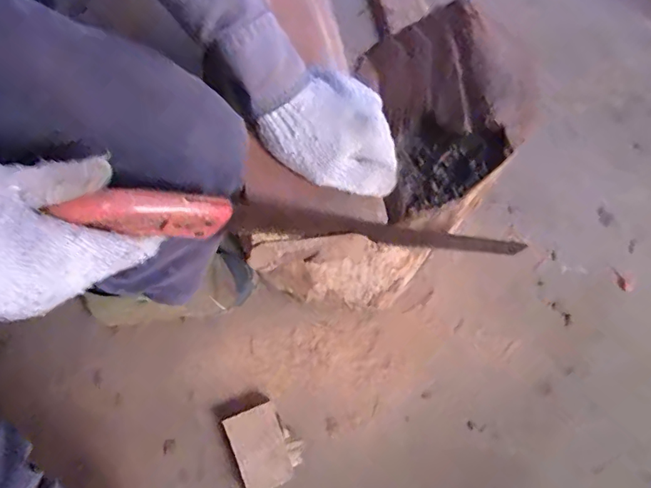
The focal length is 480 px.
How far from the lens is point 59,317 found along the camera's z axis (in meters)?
0.707

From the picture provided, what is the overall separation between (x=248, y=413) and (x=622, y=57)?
1.148 m

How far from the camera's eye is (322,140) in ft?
1.276

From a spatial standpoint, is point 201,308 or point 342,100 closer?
point 342,100

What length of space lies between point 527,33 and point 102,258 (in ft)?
4.305

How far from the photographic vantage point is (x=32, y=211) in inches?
10.33

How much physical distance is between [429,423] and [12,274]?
0.661 meters

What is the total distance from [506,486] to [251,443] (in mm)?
387

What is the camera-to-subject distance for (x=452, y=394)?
77.4 centimetres

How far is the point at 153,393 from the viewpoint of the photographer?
71.3 cm

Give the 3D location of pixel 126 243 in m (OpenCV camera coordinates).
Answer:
(-0.126, 0.000, 0.297)

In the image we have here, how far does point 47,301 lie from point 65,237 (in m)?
0.044

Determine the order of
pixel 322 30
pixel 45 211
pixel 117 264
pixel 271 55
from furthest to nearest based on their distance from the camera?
pixel 322 30
pixel 271 55
pixel 117 264
pixel 45 211

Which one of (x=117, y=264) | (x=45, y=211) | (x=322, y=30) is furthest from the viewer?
(x=322, y=30)

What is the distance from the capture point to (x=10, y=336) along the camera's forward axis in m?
0.690

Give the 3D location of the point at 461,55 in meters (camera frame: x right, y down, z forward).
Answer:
(0.153, -0.212, 0.551)

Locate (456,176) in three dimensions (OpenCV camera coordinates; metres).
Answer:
(0.140, -0.073, 0.525)

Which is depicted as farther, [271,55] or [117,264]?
[271,55]

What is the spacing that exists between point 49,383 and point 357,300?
18.92 inches

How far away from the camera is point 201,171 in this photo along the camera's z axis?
396 mm

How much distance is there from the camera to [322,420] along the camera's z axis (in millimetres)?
718

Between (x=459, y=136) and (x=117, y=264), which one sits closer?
(x=117, y=264)

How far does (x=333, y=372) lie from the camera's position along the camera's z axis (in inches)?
28.91
